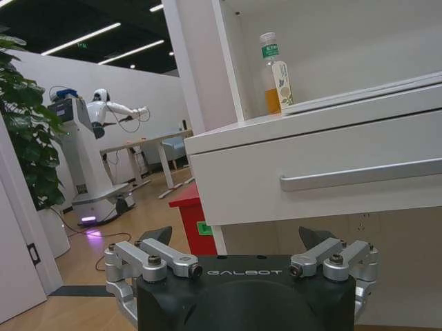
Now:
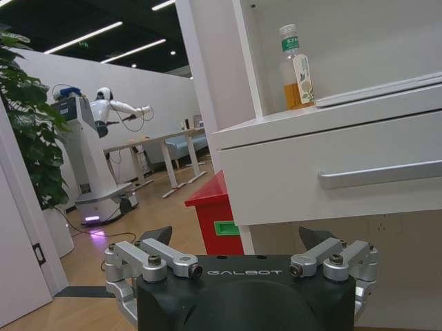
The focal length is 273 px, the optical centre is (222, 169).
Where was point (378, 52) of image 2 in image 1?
[358, 57]
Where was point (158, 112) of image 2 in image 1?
[154, 113]
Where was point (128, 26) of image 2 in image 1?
[127, 27]
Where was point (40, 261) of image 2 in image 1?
[35, 261]
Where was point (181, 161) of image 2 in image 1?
[178, 162]
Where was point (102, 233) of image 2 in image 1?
[98, 233]
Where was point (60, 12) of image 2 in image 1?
[58, 14]
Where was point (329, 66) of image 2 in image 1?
[311, 71]
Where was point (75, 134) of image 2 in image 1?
[71, 135]
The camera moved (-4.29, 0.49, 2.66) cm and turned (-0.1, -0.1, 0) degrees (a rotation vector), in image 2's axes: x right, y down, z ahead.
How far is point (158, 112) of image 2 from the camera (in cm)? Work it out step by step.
In image 1: (154, 113)
Lens distortion: small
Without the rotation = (154, 113) rotated by (0.1, 0.1, 0) degrees = (154, 113)
Shift in x = 154 − 158 = -4 px, too small to triangulate
Estimated depth ≈ 550.4 cm
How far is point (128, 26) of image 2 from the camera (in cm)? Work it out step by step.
In image 1: (127, 27)
Lens distortion: small
Without the rotation = (127, 27) rotated by (0.1, 0.1, 0) degrees = (127, 26)
Shift in x = 127 − 128 = -1 px, too small to triangulate
Estimated depth ≈ 605.8 cm
